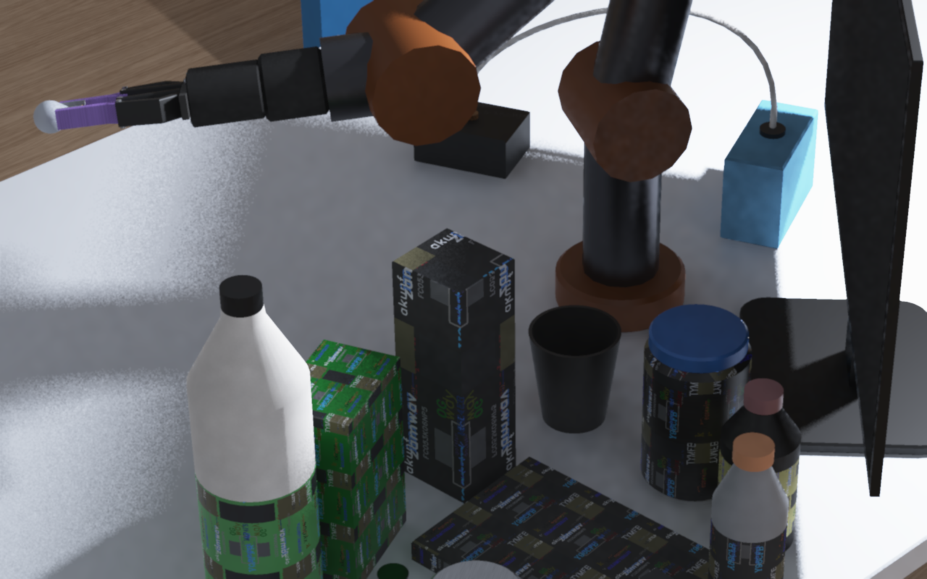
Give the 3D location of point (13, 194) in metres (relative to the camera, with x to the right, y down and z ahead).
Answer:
(-0.445, -0.094, 2.379)

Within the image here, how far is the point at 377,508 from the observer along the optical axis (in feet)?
6.156

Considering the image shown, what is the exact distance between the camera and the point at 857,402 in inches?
80.77

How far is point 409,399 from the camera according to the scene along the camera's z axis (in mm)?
1949

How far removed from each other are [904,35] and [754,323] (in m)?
0.557

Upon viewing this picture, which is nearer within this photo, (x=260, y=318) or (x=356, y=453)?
(x=260, y=318)

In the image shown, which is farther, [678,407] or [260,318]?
[678,407]

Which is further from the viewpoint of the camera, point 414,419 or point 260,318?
point 414,419

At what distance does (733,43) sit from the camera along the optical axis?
2.616m

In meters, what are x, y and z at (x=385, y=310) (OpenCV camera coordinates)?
(-0.071, 0.020, 2.197)

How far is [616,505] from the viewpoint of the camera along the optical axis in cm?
192.9

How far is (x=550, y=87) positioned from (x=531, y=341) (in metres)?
0.599

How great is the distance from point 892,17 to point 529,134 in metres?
0.755

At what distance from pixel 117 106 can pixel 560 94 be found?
41.9 cm

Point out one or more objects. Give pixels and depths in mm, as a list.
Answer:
- bottle [253, 446]: 1694 mm
- box [357, 455]: 1812 mm

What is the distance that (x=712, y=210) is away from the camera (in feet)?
7.648

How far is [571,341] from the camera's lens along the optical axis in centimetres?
205.7

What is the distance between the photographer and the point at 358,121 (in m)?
2.487
